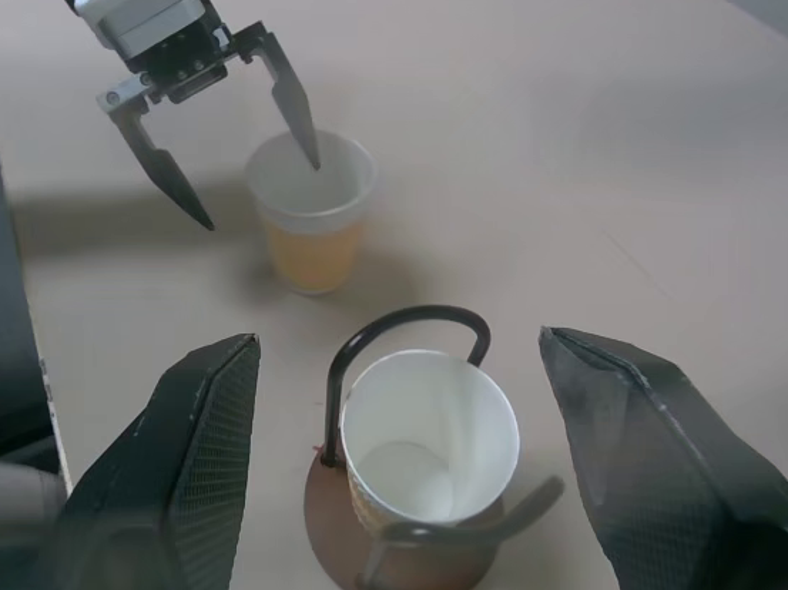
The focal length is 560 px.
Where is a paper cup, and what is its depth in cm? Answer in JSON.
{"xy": [327, 221], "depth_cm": 30.7}
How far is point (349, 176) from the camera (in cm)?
32.6
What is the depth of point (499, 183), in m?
0.433
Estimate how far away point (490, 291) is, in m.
0.374
